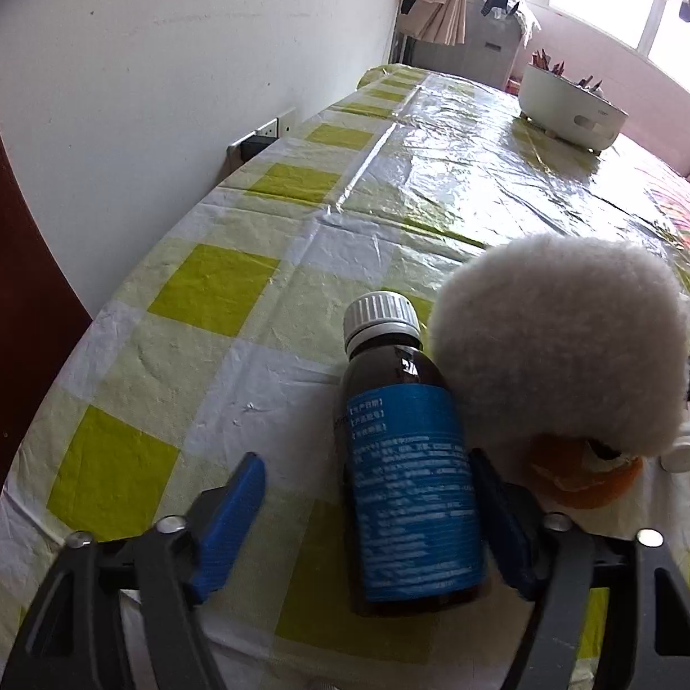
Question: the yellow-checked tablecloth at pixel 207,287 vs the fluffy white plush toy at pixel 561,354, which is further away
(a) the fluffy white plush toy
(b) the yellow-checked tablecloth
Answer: b

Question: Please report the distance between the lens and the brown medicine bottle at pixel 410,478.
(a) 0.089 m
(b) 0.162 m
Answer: a

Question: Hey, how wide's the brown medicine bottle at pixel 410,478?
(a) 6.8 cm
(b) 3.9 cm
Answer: b

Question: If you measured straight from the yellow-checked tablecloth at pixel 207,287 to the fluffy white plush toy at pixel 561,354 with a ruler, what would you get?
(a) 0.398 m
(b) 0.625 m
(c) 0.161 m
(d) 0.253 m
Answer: c

